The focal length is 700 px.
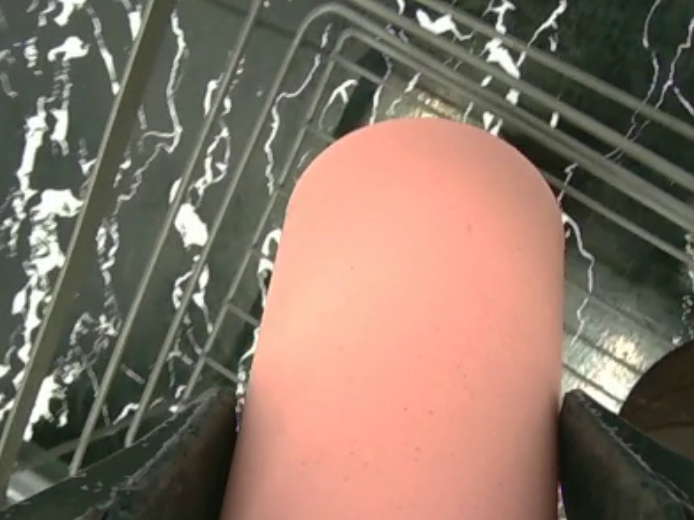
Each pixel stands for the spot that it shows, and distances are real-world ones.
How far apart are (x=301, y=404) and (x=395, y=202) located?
50 mm

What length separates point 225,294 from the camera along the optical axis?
34.9 cm

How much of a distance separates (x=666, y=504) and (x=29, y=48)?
1.230 ft

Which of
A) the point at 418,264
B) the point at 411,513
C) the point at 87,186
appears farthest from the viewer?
the point at 87,186

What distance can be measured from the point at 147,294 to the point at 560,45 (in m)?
0.23

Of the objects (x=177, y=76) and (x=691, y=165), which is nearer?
(x=691, y=165)

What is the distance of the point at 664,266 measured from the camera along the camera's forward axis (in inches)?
10.46

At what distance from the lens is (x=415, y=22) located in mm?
289

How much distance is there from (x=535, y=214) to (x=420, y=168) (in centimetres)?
2.8

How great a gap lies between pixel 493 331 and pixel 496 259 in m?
0.02

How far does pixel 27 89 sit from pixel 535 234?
312 millimetres

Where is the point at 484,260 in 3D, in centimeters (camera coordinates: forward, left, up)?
(13.8, -2.8, 0.0)

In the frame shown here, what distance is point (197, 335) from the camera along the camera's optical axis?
1.185ft

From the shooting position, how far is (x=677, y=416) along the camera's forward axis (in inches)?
7.84

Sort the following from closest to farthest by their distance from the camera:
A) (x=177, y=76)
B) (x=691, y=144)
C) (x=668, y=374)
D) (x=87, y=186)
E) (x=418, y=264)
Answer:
(x=418, y=264)
(x=668, y=374)
(x=691, y=144)
(x=177, y=76)
(x=87, y=186)

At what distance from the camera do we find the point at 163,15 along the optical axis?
13.13 inches

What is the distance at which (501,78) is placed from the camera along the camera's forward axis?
0.28m

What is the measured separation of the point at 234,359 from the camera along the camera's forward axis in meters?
0.35

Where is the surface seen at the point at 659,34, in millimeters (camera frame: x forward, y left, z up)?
(254, -116, 84)

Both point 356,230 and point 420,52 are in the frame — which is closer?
point 356,230

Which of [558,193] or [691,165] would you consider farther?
[558,193]

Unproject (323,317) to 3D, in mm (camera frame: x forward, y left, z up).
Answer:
(133, 4, -11)

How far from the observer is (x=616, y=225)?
27.0 cm
